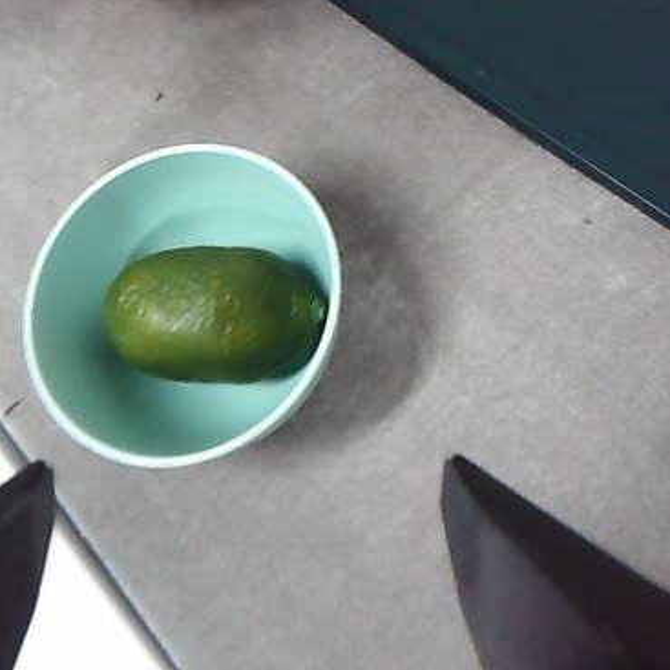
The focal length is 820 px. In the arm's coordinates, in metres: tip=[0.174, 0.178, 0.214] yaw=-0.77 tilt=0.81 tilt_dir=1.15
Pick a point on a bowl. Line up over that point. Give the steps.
Bowl: at (73, 364)
Where the gripper would land: (426, 565)
Offset right in the picture ~ -0.114 m
Offset up in the picture ~ 0.068 m
Picture right, in the arm's axes = (cos(yaw), sin(yaw)) = (cos(-0.77), sin(-0.77)) = (0.718, -0.696)
Picture up, in the arm's axes = (-sin(yaw), cos(yaw)) = (0.696, 0.718)
Move = offset right * picture right + offset up * picture up = -0.114 * (0.718, -0.696) + 0.068 * (0.696, 0.718) = (-0.035, 0.128) m
New position = tip + move = (0.174, 0.178) + (-0.035, 0.128) = (0.139, 0.306) m
Distance to move = sqrt((-0.035)**2 + 0.128**2) = 0.133 m
Already lined up (within 0.02 m)? 0.133 >= 0.02, so no
